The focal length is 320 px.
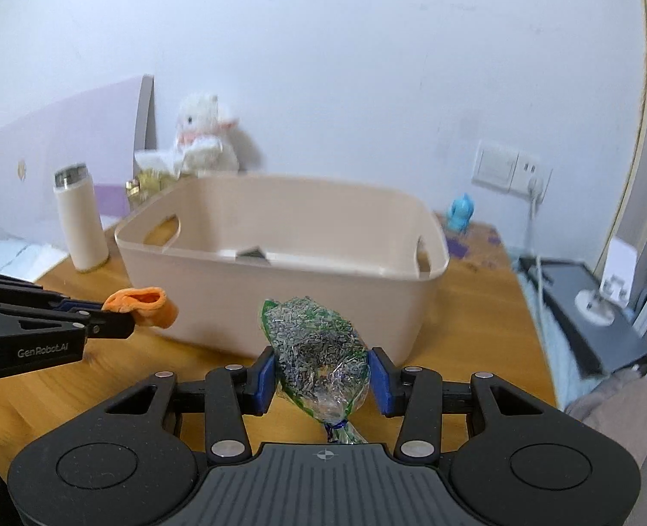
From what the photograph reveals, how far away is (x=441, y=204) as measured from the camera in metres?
0.648

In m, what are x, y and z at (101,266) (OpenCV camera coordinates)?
(-0.341, 0.001, 0.405)

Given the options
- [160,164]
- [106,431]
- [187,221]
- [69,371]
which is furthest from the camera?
[160,164]

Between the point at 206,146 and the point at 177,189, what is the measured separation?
274 mm

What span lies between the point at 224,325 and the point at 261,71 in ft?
1.898

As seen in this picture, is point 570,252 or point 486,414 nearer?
point 486,414

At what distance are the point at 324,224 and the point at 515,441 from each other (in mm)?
372

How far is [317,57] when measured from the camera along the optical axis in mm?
555

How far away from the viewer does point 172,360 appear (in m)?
0.277

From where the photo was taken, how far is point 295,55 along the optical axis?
0.561 metres

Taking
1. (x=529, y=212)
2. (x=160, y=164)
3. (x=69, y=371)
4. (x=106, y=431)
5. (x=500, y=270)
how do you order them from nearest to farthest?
(x=106, y=431) → (x=69, y=371) → (x=500, y=270) → (x=160, y=164) → (x=529, y=212)

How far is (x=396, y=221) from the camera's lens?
388 mm

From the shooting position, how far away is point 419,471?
0.048m

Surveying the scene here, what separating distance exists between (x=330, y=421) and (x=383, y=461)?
0.071m

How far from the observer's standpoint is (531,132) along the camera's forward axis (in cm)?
51.1

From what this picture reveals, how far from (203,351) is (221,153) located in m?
0.469

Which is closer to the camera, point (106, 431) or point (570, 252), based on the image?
point (106, 431)

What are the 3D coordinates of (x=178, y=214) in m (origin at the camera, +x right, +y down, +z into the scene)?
(-0.178, -0.062, 0.365)

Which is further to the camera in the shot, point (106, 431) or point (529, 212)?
point (529, 212)

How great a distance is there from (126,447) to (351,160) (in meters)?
0.665

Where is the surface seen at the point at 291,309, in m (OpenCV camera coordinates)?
(-0.014, 0.021, 0.142)

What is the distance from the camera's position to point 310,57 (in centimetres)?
55.8

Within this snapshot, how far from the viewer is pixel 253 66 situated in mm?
591
